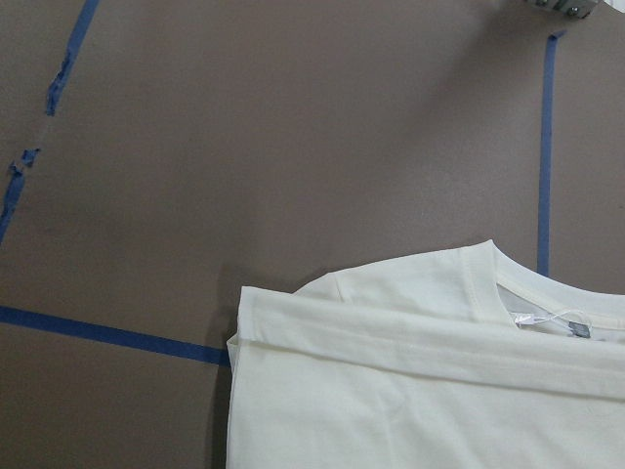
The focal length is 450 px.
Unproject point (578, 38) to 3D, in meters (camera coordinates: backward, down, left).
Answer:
(-0.434, -0.191, -0.255)

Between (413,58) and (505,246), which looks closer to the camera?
(505,246)

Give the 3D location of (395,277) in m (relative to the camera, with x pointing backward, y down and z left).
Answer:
(-0.338, 0.030, -0.061)

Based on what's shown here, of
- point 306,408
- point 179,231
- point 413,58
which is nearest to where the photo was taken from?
point 306,408

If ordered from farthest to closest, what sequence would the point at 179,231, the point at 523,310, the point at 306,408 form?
the point at 523,310 > the point at 179,231 > the point at 306,408

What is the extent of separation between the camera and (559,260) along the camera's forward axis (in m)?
0.367

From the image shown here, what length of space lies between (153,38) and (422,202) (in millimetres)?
250

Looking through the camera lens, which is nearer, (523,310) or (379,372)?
(379,372)

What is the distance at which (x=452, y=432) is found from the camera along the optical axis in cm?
31.3

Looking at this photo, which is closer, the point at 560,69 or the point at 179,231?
the point at 179,231

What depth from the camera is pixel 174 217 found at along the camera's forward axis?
0.324m

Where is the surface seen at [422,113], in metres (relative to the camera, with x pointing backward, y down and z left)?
(-0.382, -0.104, -0.092)

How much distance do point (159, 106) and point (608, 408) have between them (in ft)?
1.331

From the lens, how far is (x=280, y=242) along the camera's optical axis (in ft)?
1.090

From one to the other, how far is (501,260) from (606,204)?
11.8 centimetres

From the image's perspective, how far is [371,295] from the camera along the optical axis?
331 mm

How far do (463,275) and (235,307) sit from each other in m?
0.173

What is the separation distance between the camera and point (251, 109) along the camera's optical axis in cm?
35.7

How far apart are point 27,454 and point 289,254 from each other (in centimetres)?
20.3

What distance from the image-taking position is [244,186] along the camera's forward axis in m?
0.339

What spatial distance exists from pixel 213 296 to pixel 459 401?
187 millimetres

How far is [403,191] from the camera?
1.181ft

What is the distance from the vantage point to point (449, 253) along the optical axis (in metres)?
0.350
